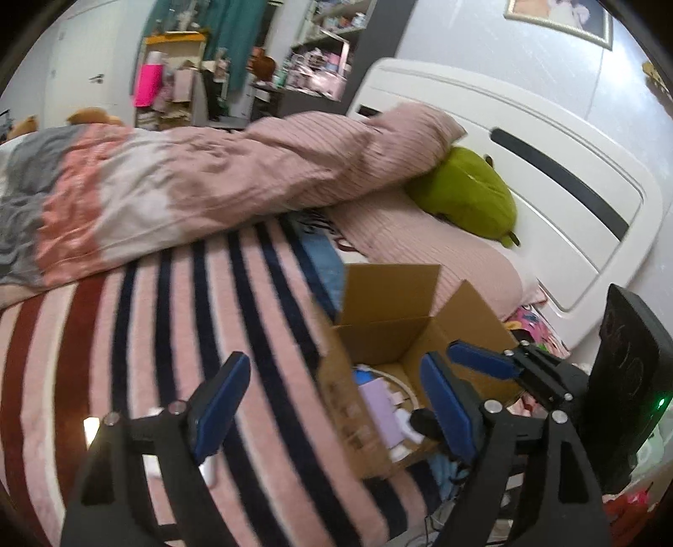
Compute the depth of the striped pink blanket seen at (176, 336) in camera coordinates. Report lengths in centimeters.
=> 30.9 centimeters
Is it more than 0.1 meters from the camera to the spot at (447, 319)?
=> Yes
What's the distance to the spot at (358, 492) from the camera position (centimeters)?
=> 22.5 centimeters
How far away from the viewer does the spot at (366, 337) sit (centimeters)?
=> 30.3 centimeters
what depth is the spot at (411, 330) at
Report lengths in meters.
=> 0.325 meters
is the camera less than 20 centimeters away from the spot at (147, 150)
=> No
